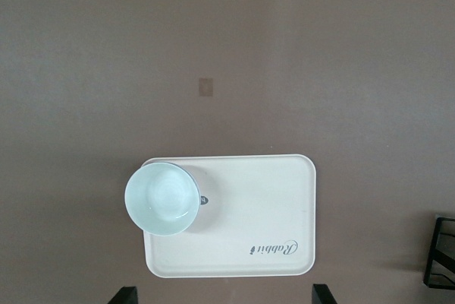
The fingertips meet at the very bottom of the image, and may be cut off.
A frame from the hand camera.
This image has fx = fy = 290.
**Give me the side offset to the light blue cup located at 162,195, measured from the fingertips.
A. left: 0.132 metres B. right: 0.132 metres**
A.

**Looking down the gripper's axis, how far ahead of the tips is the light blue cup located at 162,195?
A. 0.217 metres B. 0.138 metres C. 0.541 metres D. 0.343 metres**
D.

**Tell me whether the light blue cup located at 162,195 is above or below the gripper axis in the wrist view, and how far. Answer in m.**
Up: 0.005 metres.

